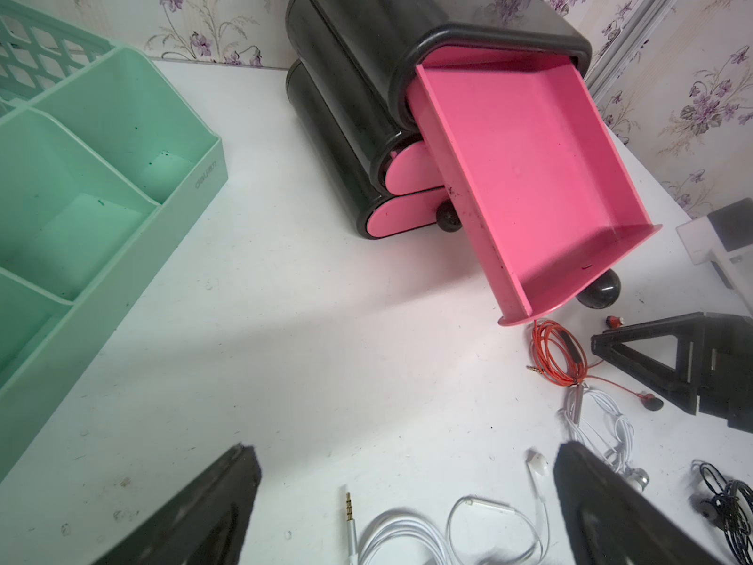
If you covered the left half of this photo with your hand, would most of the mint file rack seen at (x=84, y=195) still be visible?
no
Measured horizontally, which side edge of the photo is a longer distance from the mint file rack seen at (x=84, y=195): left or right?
right
